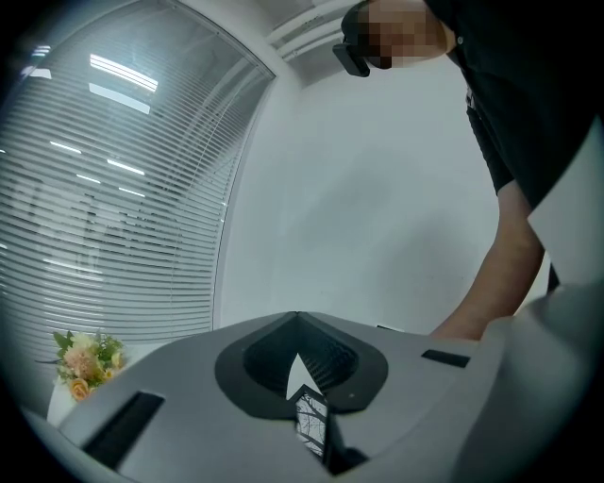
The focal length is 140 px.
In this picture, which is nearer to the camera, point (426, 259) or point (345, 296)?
point (426, 259)

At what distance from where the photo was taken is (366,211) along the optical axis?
529 mm

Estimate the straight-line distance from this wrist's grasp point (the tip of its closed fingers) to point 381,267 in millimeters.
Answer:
456

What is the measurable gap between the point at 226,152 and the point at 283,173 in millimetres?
376

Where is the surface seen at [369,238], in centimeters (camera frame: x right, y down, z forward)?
(25.9, -1.2, 50.9)

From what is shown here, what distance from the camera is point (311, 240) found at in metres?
0.66

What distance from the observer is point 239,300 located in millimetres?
584

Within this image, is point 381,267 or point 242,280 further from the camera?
point 242,280

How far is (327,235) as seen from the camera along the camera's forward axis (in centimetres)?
61.5

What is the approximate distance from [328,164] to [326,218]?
0.29m

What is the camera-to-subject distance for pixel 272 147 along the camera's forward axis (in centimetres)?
75.0

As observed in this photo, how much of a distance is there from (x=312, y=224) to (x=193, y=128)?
2.186 ft

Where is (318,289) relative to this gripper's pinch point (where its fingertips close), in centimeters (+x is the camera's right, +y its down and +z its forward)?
(6.8, 15.6, 49.1)

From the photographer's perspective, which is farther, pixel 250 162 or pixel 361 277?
pixel 250 162

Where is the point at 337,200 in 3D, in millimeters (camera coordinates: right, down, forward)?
(162, -183, 611)

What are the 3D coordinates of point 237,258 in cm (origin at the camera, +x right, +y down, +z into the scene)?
(-28.0, 7.4, 59.1)

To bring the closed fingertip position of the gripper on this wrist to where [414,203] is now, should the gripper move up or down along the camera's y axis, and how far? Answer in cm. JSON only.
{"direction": "up", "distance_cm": 19.1}

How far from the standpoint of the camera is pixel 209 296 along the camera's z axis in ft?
1.58

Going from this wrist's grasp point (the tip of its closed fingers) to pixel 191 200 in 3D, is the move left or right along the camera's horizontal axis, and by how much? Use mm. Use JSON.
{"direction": "left", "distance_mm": 409}

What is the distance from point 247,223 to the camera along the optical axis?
2.096 ft

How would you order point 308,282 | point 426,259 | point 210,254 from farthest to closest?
1. point 308,282
2. point 210,254
3. point 426,259

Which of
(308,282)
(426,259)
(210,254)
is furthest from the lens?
(308,282)

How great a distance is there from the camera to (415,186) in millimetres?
425

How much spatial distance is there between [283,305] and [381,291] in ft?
1.57

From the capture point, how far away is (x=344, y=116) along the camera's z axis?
0.65m

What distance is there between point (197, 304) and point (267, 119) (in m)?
1.05

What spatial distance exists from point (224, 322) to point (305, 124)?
125.7cm
